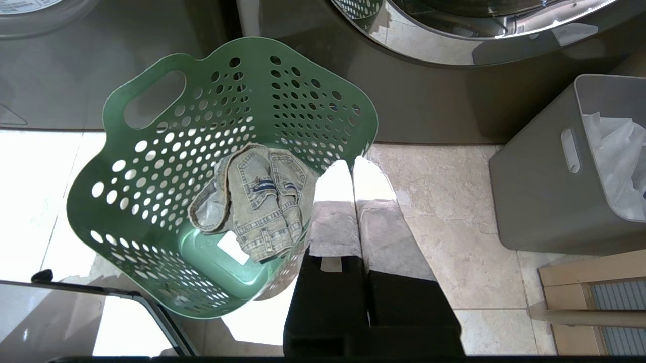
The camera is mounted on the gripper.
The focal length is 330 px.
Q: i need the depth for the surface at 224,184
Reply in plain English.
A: The surface at 224,184 sits about 62.3 cm away.
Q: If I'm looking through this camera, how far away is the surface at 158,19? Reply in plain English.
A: About 47.8 cm from the camera.
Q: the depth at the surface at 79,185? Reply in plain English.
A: Roughly 39.6 cm.
